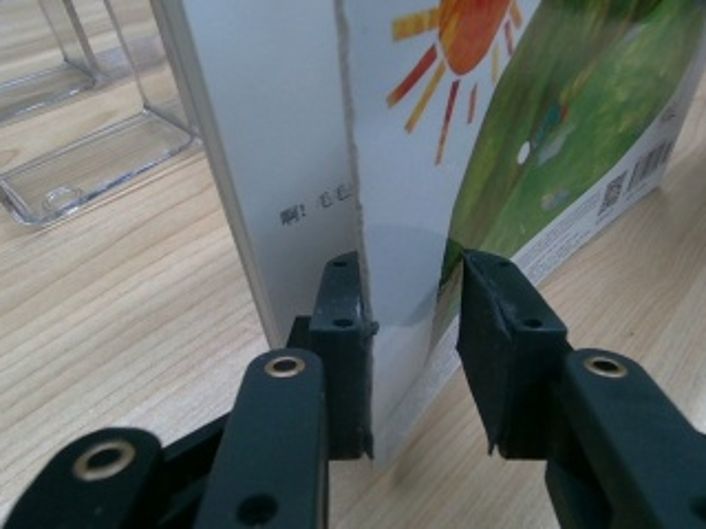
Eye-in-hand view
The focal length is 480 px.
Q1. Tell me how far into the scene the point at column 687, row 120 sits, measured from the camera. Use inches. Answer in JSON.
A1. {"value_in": 9.5}

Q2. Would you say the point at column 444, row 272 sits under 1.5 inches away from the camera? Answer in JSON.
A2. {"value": false}

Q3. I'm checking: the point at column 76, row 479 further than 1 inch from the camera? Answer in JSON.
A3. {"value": true}

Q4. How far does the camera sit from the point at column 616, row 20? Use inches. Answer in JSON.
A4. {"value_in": 4.0}

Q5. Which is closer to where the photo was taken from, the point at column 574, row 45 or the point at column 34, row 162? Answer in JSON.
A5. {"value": "point at column 574, row 45"}

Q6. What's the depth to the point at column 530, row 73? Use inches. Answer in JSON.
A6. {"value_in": 3.3}

